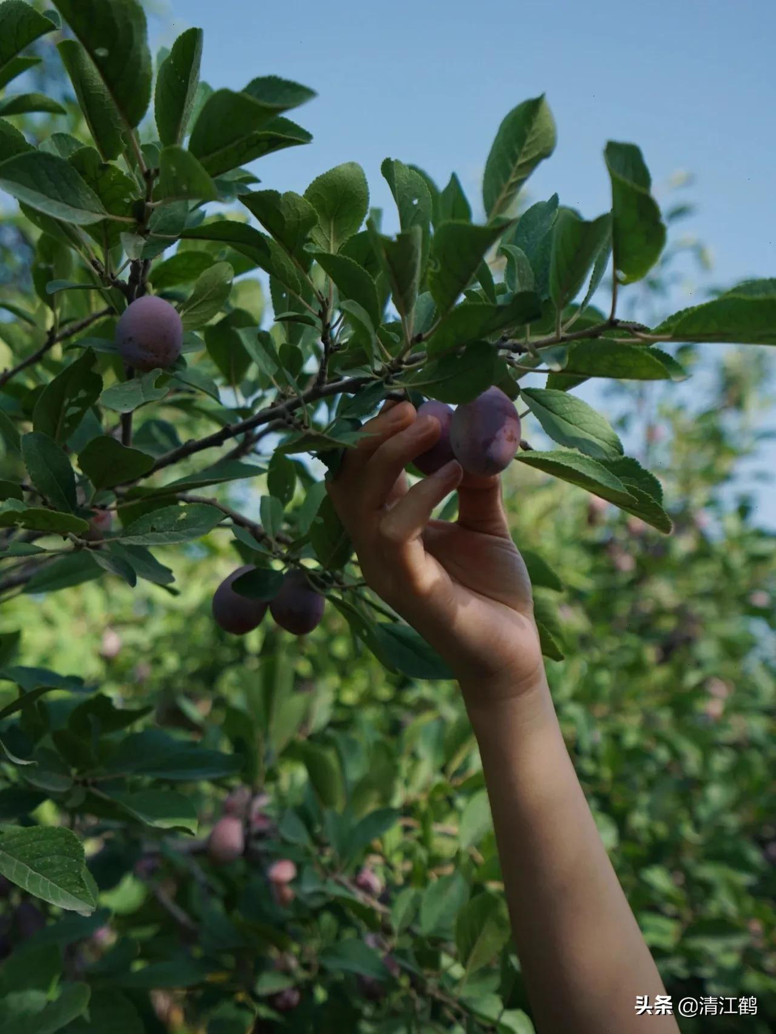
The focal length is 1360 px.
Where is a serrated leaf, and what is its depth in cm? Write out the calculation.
Location: (516, 153)
Opposite edges: (487, 217), (543, 94)
Span in pixels = sqrt((543 - 487)^2 + (217 - 94)^2) = 135 px
Physical span ≈ 6.3 cm
Depth = focal length * physical span / span in pixels = 1360 * 6.3 / 135 = 63.5 cm
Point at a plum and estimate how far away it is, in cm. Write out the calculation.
Location: (485, 433)
Opposite edges: (477, 474), (495, 386)
Span in pixels = sqrt((495 - 477)^2 + (474 - 386)^2) = 90 px
Physical span ≈ 4.0 cm
Depth = focal length * physical span / span in pixels = 1360 * 4.0 / 90 = 60.4 cm
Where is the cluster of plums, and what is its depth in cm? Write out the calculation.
Location: (282, 608)
Opposite edges: (213, 606), (324, 605)
Span in pixels = sqrt((324 - 213)^2 + (606 - 605)^2) = 111 px
Physical span ≈ 5.9 cm
Depth = focal length * physical span / span in pixels = 1360 * 5.9 / 111 = 72.3 cm
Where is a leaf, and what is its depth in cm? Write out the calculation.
Location: (598, 484)
Opposite edges: (519, 453), (668, 519)
Span in pixels = sqrt((668 - 519)^2 + (519 - 453)^2) = 163 px
Physical span ≈ 7.1 cm
Depth = focal length * physical span / span in pixels = 1360 * 7.1 / 163 = 59.2 cm
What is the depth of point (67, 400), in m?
0.663
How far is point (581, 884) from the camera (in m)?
0.739
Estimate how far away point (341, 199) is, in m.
0.639
